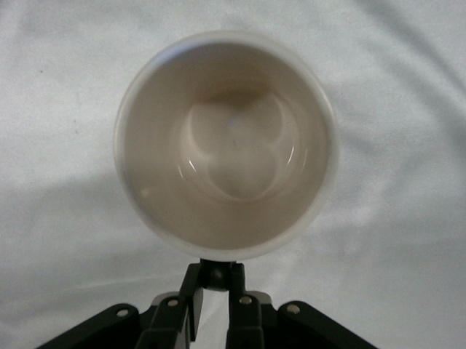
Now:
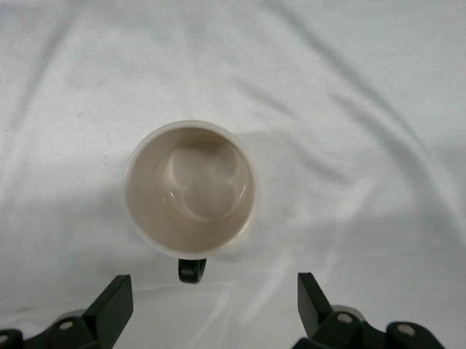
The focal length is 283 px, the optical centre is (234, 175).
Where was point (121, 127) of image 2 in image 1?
[93, 84]
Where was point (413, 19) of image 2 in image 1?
out of view
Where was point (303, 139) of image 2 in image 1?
hidden
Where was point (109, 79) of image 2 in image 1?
[76, 23]
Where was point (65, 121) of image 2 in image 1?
[25, 78]
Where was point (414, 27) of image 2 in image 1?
out of view
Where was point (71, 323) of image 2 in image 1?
on the gripper
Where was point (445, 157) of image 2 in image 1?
out of view
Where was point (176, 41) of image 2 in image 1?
out of view
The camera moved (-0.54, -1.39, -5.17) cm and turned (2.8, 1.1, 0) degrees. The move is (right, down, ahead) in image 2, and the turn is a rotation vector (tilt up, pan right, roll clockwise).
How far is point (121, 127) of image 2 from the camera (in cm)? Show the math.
Same point in image 1: (93, 84)
Lens distortion: small
Corrected for the turn = (93, 84) rotated by (-2.8, -1.1, 0) degrees = (88, 98)
Shift in x = 88 − 121 = -33 px
Pixels from centre = 88 − 234 = -146 px
Depth = (focal length × move right − pixels from centre × move ahead) ÷ shift = (283 × (-0.54) − (-146) × (-5.17)) ÷ (-33) = (-152.82 − 754.82) ÷ (-33) = -907.64 ÷ (-33) = 27.5 cm
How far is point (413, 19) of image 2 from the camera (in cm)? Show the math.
Same point in image 1: out of view, so can't triangulate
Depth by eye ≈ 25.1 cm
